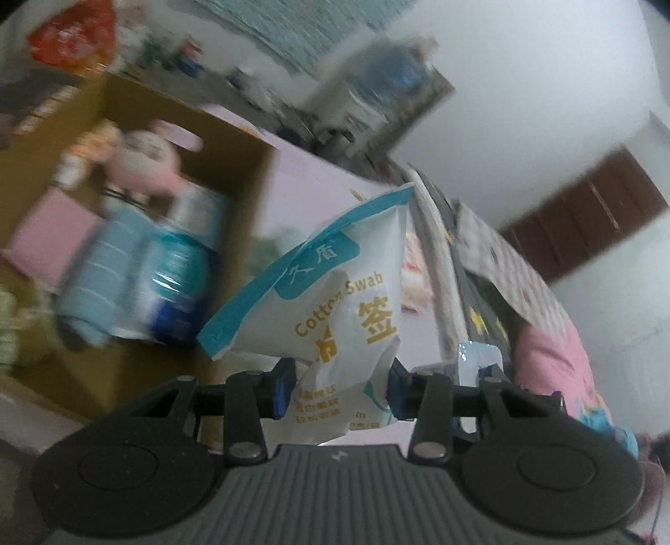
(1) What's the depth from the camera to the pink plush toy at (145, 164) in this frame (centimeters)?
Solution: 30.8
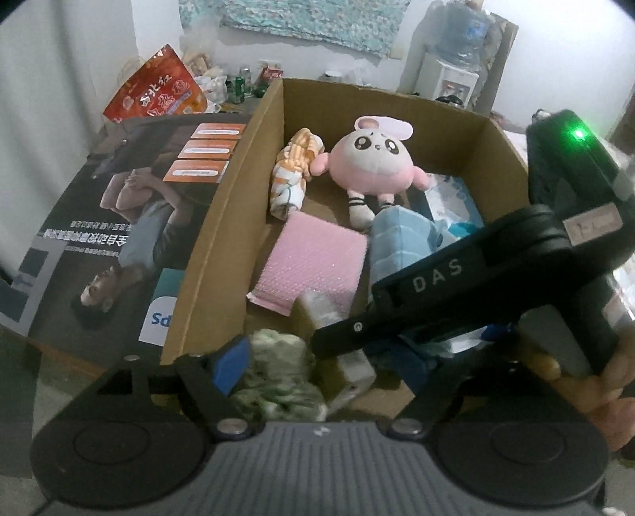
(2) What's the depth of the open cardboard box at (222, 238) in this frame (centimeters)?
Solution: 18.2
